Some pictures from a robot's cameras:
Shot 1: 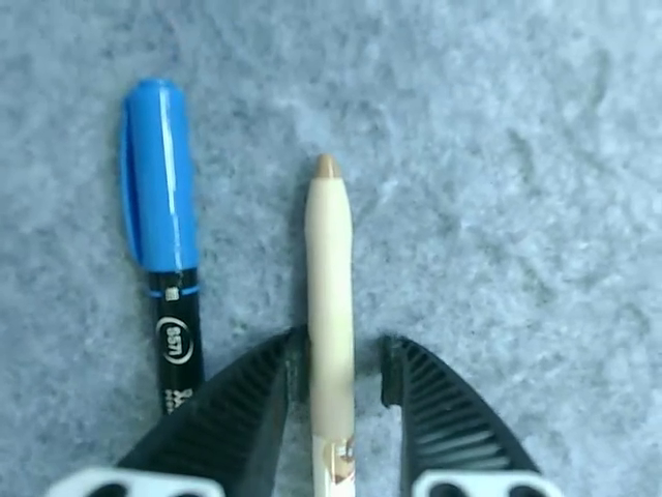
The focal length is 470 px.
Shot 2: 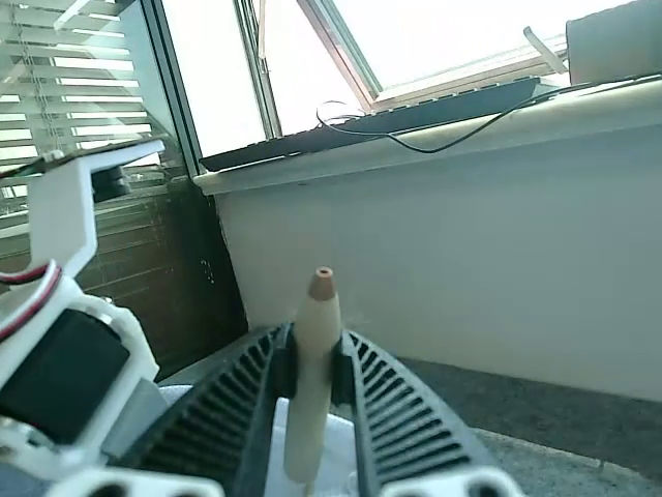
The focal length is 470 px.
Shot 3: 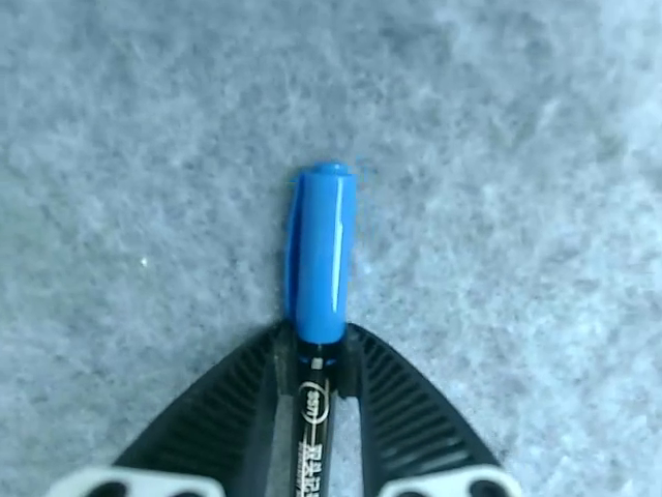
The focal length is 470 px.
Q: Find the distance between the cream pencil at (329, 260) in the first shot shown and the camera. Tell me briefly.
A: The camera is 11.6 cm from the cream pencil at (329, 260) in the first shot shown.
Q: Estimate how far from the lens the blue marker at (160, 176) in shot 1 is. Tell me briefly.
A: It's about 10.7 cm away.
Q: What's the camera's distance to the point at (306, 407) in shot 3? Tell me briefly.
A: 12.2 cm from the camera.
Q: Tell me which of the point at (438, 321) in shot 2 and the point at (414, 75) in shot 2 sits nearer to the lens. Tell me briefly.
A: That's the point at (438, 321) in shot 2.
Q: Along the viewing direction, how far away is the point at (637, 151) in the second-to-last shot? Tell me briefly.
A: Somewhere near 36.3 cm.
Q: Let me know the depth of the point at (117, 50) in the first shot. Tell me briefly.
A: Estimated at 11.0 cm.
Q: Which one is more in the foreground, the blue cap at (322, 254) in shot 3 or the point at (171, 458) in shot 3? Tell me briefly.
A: Closer: the point at (171, 458) in shot 3
